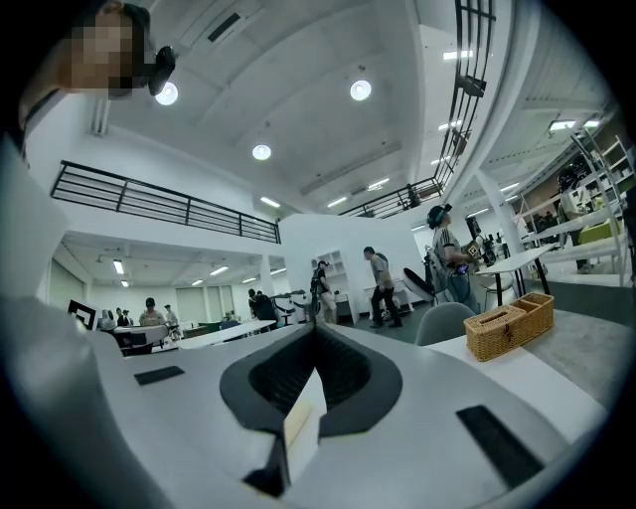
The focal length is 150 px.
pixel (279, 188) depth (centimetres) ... 628
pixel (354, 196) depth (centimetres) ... 830
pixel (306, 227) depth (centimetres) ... 478
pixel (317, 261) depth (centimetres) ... 435
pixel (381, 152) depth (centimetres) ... 569
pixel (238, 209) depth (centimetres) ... 438
